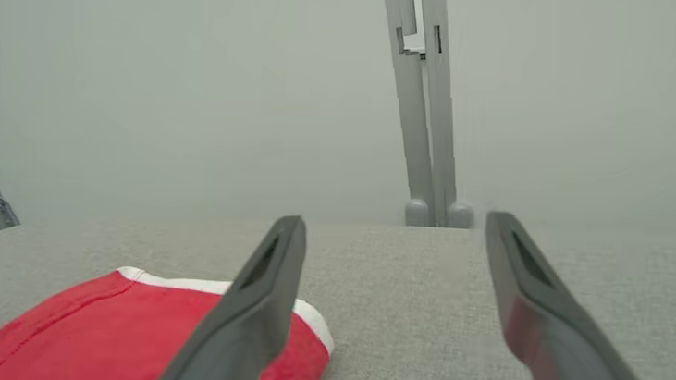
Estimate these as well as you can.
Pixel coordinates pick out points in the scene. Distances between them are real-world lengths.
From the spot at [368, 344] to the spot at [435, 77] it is forty-three centimetres.
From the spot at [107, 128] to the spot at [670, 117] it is ninety-two centimetres.
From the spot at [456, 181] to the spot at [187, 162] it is forty-nine centimetres.
